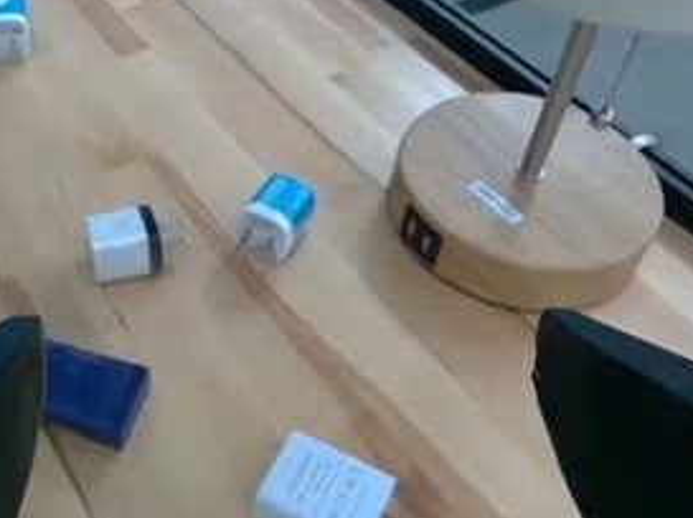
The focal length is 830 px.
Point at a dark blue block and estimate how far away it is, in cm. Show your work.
Pixel: (97, 384)
Opposite edges: (79, 432), (99, 356)
Apparent size = √((99 - 79)² + (432 - 356)²) = 79 px
Actual size ≈ 3.4 cm
Depth = focal length × actual size / apparent size = 830 × 3.4 / 79 = 35.7 cm
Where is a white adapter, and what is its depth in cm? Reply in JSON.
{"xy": [323, 493], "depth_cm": 32.1}
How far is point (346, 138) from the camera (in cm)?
50.7
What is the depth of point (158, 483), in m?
0.345
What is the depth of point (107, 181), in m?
0.468
